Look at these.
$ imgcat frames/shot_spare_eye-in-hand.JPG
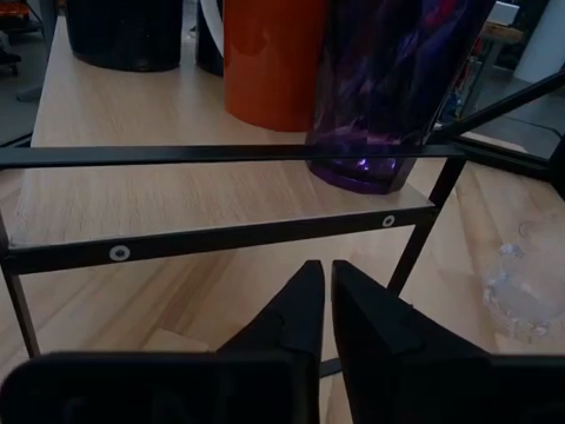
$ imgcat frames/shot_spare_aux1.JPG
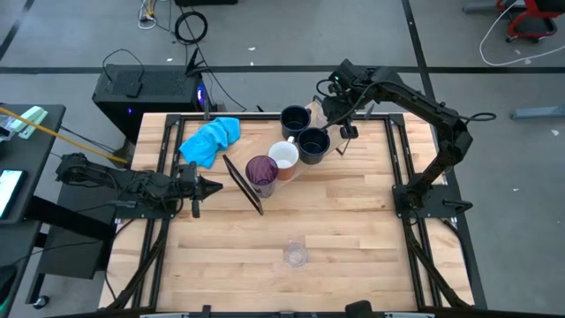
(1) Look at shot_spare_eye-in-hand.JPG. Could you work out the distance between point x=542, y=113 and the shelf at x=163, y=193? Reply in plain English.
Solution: Going straight from point x=542, y=113 to the shelf at x=163, y=193 covers 434 cm.
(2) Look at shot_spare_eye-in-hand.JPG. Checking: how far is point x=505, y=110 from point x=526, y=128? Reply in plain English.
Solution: The distance from point x=505, y=110 to point x=526, y=128 is 307 cm.
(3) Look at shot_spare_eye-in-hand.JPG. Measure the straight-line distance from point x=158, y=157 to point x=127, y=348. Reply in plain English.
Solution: Point x=158, y=157 and point x=127, y=348 are 19 cm apart.
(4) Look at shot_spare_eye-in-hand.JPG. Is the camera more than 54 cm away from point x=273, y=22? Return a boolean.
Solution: false
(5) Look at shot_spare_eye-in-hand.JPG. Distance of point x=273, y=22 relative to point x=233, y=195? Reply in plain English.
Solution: The vector from point x=233, y=195 to point x=273, y=22 has a length of 13 cm.
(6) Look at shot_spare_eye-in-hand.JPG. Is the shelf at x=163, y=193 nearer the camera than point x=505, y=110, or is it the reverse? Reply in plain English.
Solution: For the shelf at x=163, y=193 versus point x=505, y=110, closer to the camera is the shelf at x=163, y=193.
